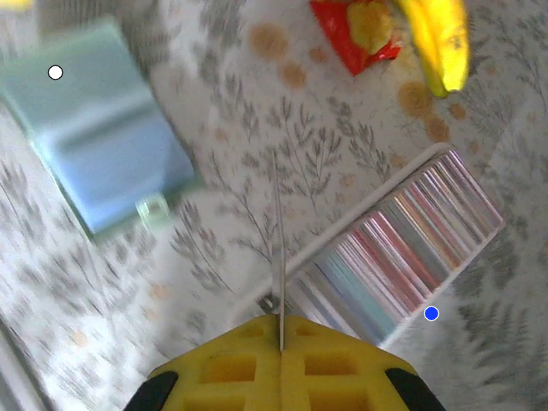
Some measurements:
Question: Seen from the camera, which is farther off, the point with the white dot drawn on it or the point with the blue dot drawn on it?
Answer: the point with the blue dot drawn on it

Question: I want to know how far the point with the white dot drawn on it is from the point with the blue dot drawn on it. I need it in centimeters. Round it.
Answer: about 41 cm

